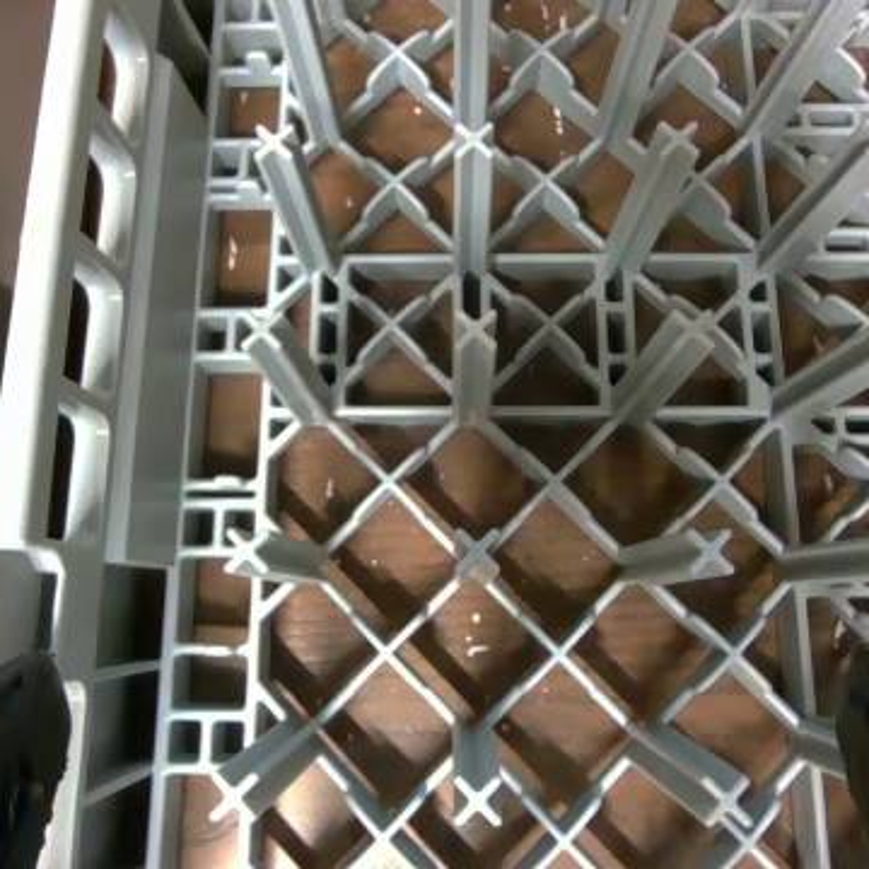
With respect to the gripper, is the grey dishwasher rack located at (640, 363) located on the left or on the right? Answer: right
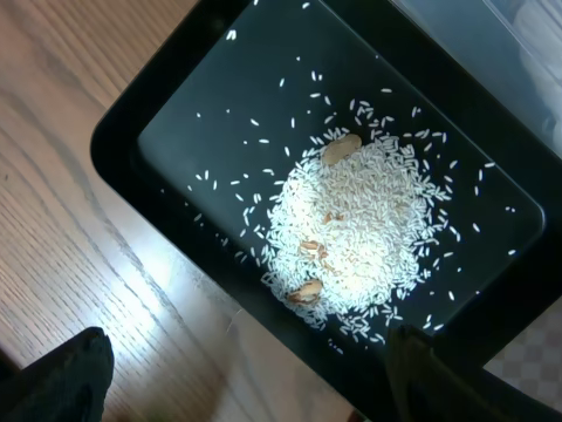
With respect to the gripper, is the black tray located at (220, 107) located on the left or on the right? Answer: left
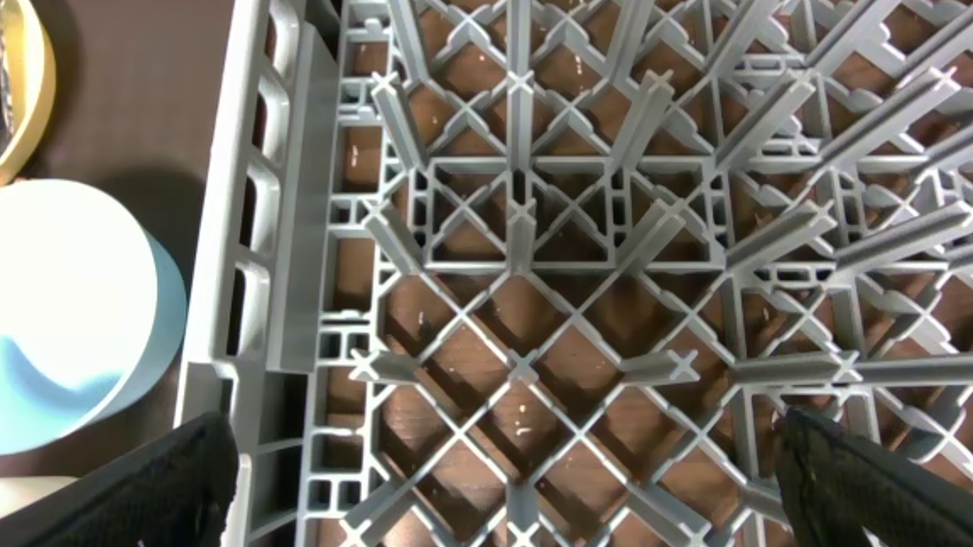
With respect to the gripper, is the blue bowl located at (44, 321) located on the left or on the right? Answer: left
